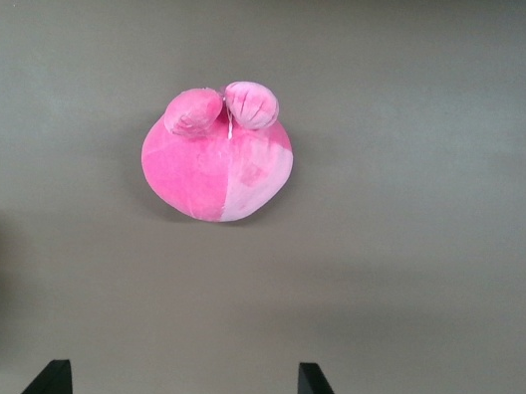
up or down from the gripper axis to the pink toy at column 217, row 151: up
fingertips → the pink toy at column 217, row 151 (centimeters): 28
